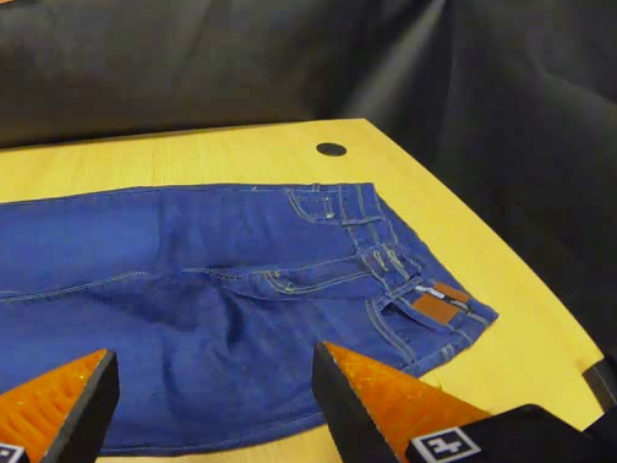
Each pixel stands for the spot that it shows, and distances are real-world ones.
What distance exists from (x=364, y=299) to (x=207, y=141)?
1.505 ft

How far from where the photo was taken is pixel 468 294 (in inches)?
15.94

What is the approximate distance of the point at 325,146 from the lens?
70.3 cm

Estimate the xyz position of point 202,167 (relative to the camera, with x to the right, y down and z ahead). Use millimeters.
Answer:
(-165, -114, 596)

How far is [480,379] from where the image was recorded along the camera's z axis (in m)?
0.322

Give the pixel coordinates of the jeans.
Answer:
(114, 310)

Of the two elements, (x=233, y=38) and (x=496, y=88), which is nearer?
(x=233, y=38)

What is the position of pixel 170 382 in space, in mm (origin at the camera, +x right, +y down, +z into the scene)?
(-106, 147, 295)

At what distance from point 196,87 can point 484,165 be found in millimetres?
689

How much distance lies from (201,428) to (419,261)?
0.291 meters

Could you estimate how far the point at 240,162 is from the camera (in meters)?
0.620

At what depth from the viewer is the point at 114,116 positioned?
2.055 feet

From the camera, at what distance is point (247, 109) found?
28.85 inches

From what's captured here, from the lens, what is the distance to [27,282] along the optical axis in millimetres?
346

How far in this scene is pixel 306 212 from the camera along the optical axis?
49.8cm

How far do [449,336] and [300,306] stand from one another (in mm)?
150

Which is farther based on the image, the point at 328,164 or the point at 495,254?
the point at 328,164

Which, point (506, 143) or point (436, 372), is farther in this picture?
point (506, 143)
